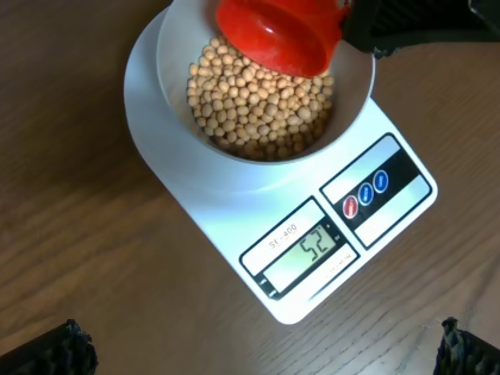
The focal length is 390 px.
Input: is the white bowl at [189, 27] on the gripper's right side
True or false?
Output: False
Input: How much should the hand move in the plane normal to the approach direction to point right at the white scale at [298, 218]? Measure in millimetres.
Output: 20mm to the right and 46mm down
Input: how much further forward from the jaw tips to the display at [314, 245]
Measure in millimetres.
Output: 160mm
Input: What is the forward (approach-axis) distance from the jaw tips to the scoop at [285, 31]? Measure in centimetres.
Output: 15.4cm
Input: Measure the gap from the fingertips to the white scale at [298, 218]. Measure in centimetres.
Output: 17.4cm
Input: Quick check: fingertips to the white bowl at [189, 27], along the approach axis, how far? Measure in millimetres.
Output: 182mm
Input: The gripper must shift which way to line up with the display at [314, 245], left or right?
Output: Right
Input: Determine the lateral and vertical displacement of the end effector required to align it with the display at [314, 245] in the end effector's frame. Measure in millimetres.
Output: 32mm to the right and 64mm down
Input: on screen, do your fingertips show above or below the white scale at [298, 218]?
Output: Below
